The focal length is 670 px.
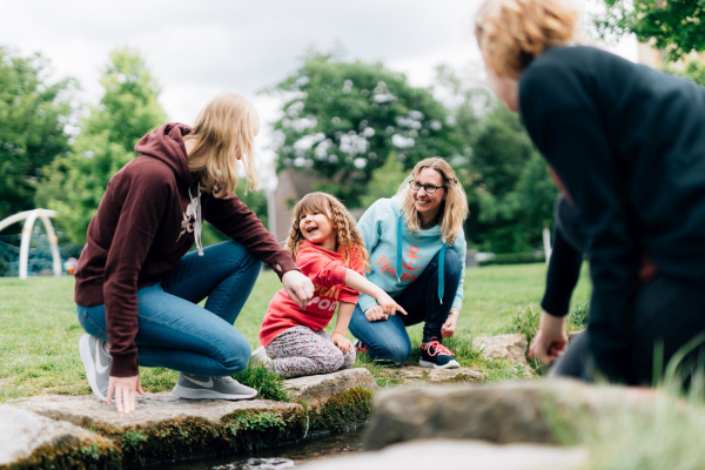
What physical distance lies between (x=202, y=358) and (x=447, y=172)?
2.30 meters

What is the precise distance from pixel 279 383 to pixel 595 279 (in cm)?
225

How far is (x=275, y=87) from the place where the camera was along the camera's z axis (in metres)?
39.0

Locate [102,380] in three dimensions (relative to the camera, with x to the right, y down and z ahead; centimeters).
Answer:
(-123, 71, 328)

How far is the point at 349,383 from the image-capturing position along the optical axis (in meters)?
3.83

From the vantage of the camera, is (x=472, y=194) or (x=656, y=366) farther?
(x=472, y=194)

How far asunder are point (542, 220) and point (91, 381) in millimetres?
38727

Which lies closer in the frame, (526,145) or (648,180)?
(648,180)

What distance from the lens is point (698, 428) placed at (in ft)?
4.10

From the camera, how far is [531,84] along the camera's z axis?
167 centimetres

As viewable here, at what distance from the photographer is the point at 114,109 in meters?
25.0

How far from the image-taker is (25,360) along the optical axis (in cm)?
462

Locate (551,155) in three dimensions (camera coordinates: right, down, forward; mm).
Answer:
(515, -205, 1726)

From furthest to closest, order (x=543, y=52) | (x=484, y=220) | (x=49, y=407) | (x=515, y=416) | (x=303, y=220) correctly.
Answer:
(x=484, y=220)
(x=303, y=220)
(x=49, y=407)
(x=543, y=52)
(x=515, y=416)

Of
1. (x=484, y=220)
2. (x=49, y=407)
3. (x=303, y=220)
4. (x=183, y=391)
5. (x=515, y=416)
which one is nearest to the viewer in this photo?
(x=515, y=416)

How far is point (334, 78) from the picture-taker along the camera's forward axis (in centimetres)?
3756

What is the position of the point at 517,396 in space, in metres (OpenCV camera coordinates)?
(0.36, 0.35, 1.44)

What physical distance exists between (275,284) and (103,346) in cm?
989

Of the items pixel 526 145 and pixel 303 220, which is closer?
pixel 303 220

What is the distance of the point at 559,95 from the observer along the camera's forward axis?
1.65 meters

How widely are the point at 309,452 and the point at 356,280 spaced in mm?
1143

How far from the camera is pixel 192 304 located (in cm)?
330

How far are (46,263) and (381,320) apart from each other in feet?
94.0
